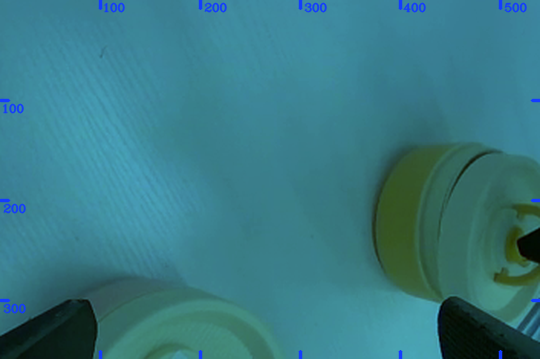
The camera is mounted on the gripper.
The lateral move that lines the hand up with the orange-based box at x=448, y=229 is 116 mm to the right.
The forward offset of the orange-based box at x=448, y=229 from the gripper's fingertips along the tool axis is 161 mm.
